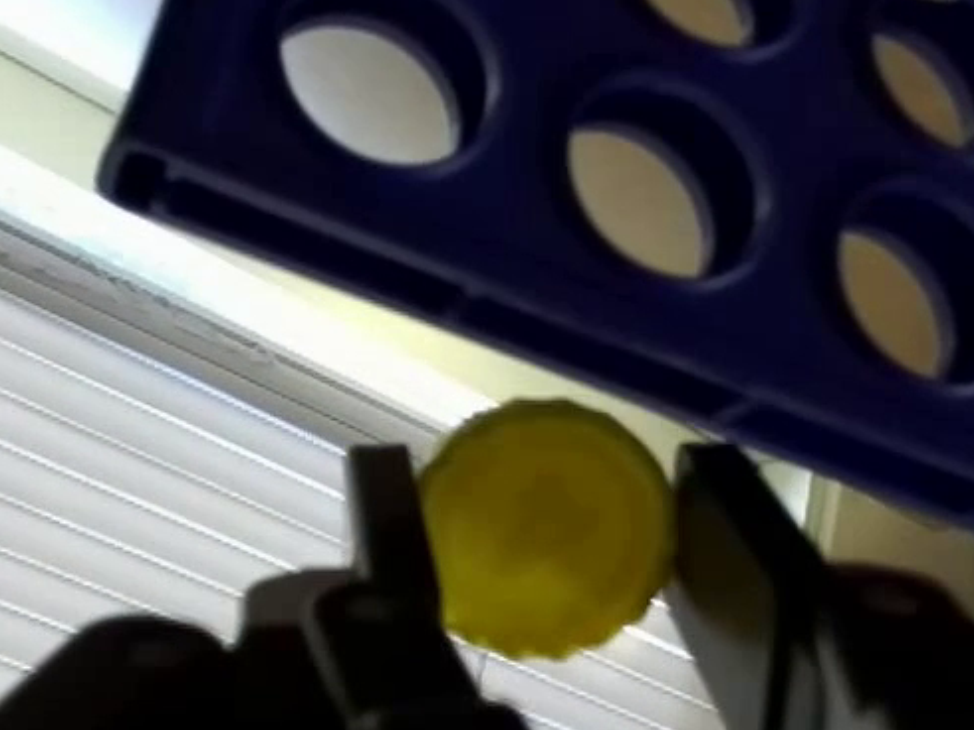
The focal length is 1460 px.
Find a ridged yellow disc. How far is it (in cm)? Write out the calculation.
Pixel: (546, 538)
Endpoints: (527, 399), (573, 655)
Apparent size = √((573 − 527)² + (655 − 399)²) = 260 px
Physical size ≈ 2.8 cm
Depth = focal length × physical size ÷ apparent size = 1460 × 2.8 ÷ 260 = 15.7 cm
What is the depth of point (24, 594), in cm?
60.8
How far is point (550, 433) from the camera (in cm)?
15.6
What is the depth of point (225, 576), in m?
0.65
